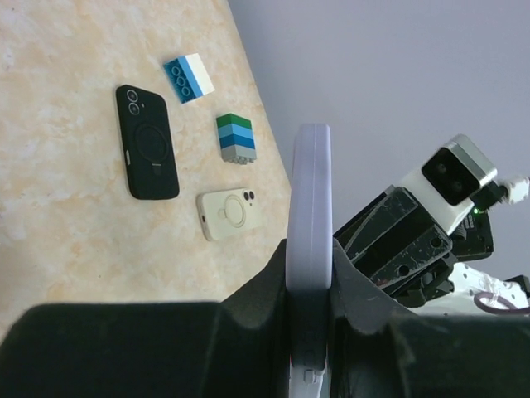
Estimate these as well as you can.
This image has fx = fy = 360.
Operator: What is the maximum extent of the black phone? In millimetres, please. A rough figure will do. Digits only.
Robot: 151
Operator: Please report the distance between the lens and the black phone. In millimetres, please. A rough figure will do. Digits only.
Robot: 473
